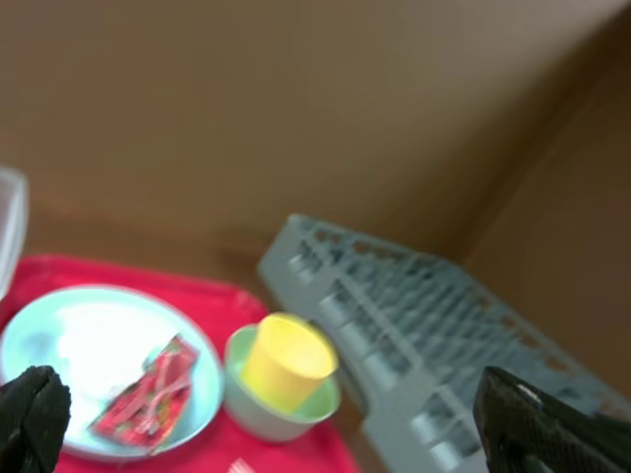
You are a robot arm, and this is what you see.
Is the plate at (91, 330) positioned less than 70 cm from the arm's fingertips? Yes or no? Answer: Yes.
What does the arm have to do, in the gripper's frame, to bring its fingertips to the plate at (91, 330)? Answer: Left 16.9 cm, then down 18.1 cm, then forward 24.8 cm.
